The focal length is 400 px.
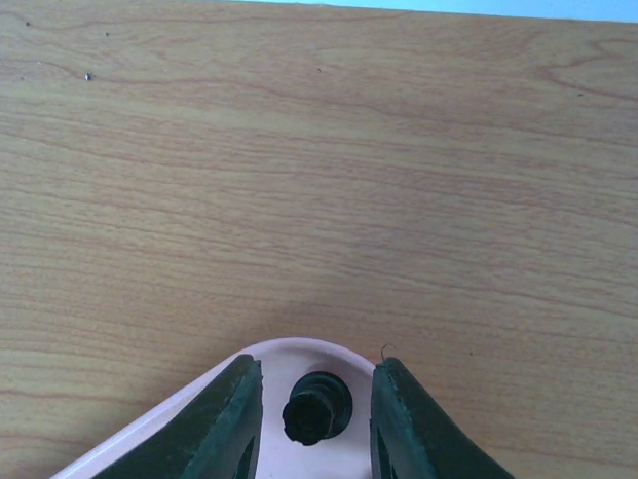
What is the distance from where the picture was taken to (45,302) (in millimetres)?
138

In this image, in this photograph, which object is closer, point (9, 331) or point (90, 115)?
point (9, 331)

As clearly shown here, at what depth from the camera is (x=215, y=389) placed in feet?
0.23

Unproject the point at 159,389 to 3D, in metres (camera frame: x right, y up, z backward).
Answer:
(-0.049, -0.046, -0.124)

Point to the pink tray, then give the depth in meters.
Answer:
(296, 353), 0.110 meters

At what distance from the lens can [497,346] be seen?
114mm

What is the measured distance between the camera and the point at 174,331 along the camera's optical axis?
0.422 feet

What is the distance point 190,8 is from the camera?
0.17m

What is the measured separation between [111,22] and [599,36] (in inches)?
7.44

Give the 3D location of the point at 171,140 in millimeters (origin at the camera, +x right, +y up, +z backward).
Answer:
(-55, 37, -149)

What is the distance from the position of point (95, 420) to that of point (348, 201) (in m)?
0.11

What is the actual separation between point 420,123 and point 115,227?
11.3 cm

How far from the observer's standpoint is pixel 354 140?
13.8 cm

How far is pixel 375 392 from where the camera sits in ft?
0.31

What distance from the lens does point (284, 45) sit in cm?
15.3

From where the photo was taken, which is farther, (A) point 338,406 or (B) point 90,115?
(B) point 90,115

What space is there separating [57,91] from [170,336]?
115 millimetres

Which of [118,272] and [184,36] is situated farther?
[184,36]
